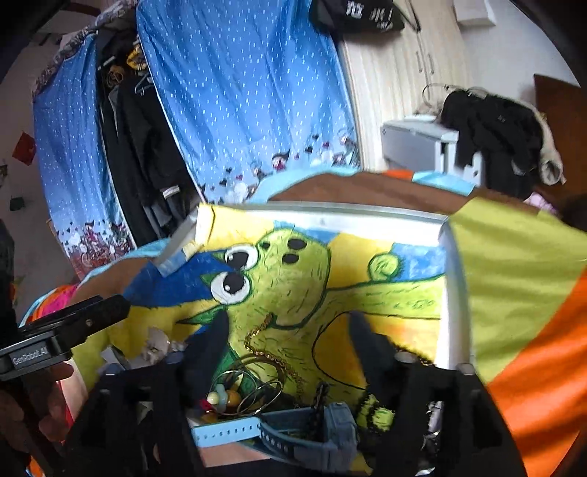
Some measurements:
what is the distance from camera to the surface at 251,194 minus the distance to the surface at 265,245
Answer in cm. 57.6 cm
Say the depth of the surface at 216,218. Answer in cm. 31.1 cm
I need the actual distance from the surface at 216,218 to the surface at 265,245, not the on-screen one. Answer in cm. 8.9 cm
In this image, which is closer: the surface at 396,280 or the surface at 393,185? the surface at 396,280
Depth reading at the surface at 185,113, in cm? 64.0 cm
